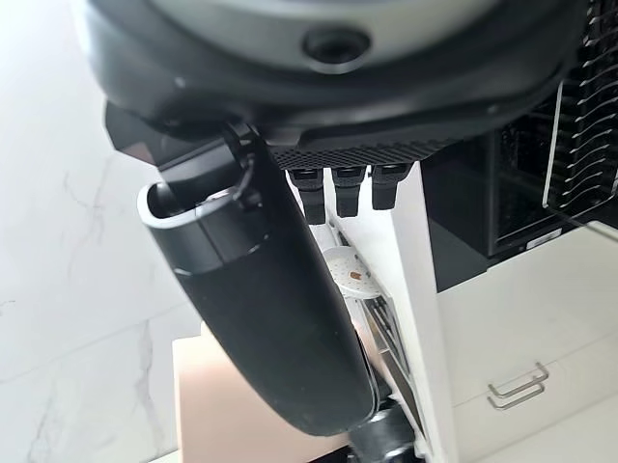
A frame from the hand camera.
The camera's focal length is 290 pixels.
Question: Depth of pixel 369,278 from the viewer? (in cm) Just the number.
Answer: 52.1

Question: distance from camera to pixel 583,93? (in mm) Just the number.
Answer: 343

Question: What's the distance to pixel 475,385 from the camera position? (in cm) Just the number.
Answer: 63.3

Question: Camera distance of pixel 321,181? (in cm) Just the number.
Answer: 13.8

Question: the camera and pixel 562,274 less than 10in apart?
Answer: No

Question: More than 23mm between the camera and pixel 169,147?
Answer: Yes

